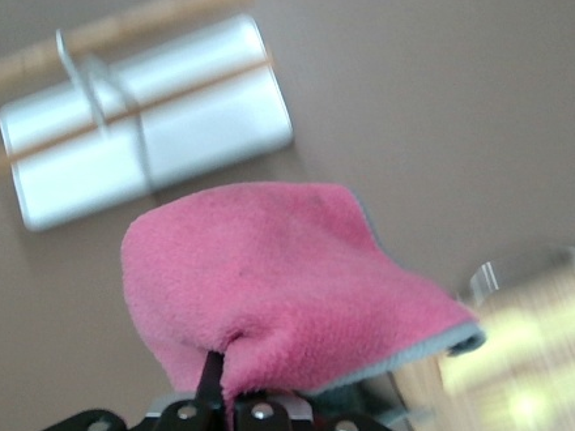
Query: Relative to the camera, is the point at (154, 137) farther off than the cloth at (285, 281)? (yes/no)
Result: Yes.
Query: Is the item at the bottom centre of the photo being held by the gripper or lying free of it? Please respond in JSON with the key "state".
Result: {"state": "held by the gripper"}
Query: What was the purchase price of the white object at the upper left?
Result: The price of the white object cannot be determined from the photo.
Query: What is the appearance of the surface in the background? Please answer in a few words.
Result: A plain, brownish-grey surface
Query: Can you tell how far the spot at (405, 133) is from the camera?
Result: ~42 centimetres.
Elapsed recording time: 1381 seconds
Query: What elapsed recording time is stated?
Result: The stated elapsed recording time is 1381 seconds.
